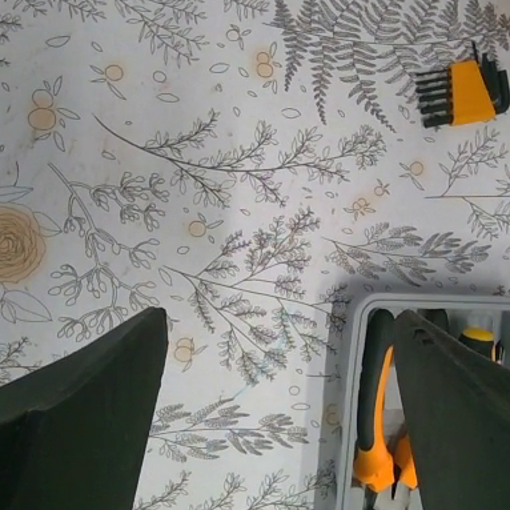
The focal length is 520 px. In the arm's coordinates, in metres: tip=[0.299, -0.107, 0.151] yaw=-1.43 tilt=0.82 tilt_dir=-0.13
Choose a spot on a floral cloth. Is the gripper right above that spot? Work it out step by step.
Floral cloth: at (120, 120)
Where the gripper would land: (211, 263)
Gap right in the picture: about -0.046 m
Gap up in the picture: about 0.075 m
Picture right, in the arm's axes = (cos(yaw), sin(yaw)) = (cos(-1.43), sin(-1.43)) = (0.140, -0.990)
Picture up, in the arm's axes = (-sin(yaw), cos(yaw)) = (0.990, 0.140)
Move = gap right * picture right + gap up * picture up = -0.046 * (0.140, -0.990) + 0.075 * (0.990, 0.140) = (0.068, 0.056) m
Target = tip + move = (0.299, -0.107) + (0.068, 0.056) = (0.367, -0.051) m
Distance to move = sqrt(0.068^2 + 0.056^2) = 0.088 m
Lined up (within 0.02 m)? 0.088 >= 0.02, so no
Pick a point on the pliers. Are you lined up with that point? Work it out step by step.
Pliers: at (386, 473)
Where the gripper would land: (211, 263)
Gap right in the picture: about 0.095 m
Gap up in the picture: about -0.123 m
Picture right, in the arm's axes = (cos(yaw), sin(yaw)) = (cos(-1.43), sin(-1.43)) = (0.140, -0.990)
Picture up, in the arm's axes = (-sin(yaw), cos(yaw)) = (0.990, 0.140)
Move = gap right * picture right + gap up * picture up = 0.095 * (0.140, -0.990) + (-0.123) * (0.990, 0.140) = (-0.108, -0.111) m
Target = tip + move = (0.299, -0.107) + (-0.108, -0.111) = (0.191, -0.218) m
Distance to move = sqrt((-0.108)^2 + (-0.111)^2) = 0.155 m
Lined up (within 0.02 m)? 0.155 >= 0.02, so no
